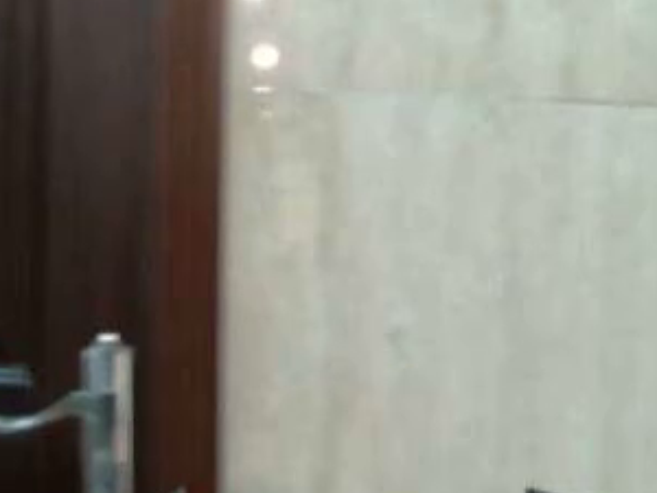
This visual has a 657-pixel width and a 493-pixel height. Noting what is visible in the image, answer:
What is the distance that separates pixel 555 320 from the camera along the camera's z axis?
61.6cm

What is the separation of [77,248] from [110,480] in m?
0.171

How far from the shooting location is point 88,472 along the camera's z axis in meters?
0.676

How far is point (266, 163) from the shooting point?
1.981 feet

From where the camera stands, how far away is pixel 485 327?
0.611 metres

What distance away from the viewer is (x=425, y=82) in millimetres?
616

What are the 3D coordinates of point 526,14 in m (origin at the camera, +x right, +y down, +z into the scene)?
(0.173, -0.152, 0.624)

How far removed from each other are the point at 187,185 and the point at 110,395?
19.4cm

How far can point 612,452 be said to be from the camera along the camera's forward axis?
2.021 ft

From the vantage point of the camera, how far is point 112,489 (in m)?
0.670

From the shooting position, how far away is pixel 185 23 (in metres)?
0.589

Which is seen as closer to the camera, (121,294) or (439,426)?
(439,426)

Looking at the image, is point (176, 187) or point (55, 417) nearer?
point (176, 187)

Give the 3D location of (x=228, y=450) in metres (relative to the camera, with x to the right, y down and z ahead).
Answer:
(-0.084, 0.128, 0.594)

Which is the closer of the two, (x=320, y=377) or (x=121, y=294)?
(x=320, y=377)

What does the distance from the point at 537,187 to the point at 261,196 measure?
23.9 centimetres

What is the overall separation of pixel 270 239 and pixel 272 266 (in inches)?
0.66

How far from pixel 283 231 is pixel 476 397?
7.75 inches

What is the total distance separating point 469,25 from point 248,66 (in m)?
0.193

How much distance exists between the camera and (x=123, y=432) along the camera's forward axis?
67.5 cm

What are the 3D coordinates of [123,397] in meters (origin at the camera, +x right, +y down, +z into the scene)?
(-0.197, 0.108, 0.676)
